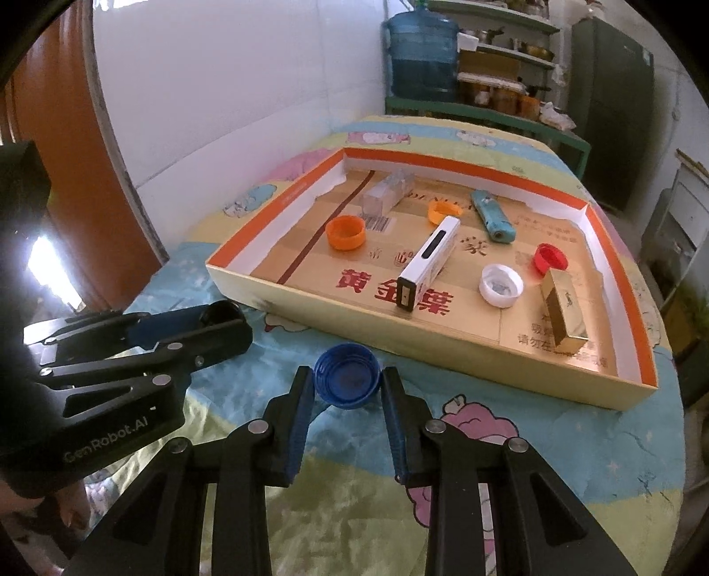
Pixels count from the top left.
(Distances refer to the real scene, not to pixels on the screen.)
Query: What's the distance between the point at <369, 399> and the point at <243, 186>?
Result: Approx. 32.6 cm
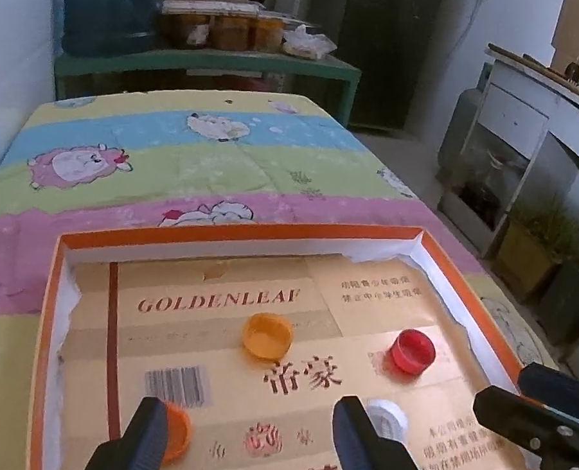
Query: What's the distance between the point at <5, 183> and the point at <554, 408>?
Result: Approx. 50.1 cm
